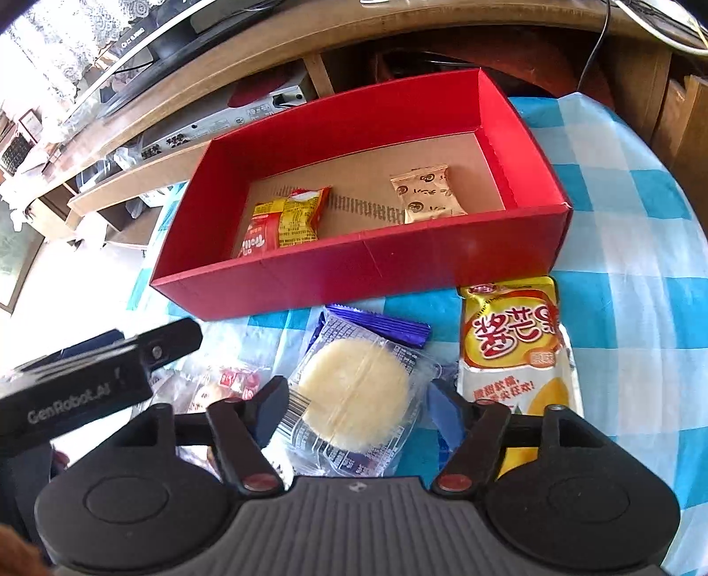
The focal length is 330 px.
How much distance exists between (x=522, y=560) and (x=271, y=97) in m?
0.418

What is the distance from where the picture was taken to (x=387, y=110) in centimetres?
26.9

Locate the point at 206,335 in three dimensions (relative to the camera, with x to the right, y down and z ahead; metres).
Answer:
(-0.130, 0.023, 0.265)

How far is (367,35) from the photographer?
21.6 centimetres

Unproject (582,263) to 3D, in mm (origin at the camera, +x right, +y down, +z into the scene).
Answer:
(161, -32, 194)

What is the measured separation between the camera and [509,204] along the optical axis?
0.230 m

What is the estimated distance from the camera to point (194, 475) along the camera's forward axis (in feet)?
0.173

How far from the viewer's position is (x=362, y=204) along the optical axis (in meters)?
0.274

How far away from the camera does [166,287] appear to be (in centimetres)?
21.3

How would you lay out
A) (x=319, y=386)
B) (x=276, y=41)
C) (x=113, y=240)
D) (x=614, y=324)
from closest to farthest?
(x=319, y=386), (x=614, y=324), (x=276, y=41), (x=113, y=240)

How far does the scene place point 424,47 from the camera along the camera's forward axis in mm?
281

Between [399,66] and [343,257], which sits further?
[399,66]

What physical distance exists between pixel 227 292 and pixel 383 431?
149 millimetres

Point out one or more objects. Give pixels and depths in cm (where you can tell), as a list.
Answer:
- gold packet (427, 195): 24.4 cm
- red-yellow snack pack (283, 219): 25.5 cm
- clear-wrapped pale round cake (354, 392)
- yellow-orange bag (518, 350): 16.3 cm
- purple wrapper (381, 323)
- red box (363, 270): 19.8 cm

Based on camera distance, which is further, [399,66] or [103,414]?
[399,66]

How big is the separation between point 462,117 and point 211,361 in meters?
0.319

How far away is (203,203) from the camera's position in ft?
0.898

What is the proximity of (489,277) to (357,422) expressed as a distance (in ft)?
0.423
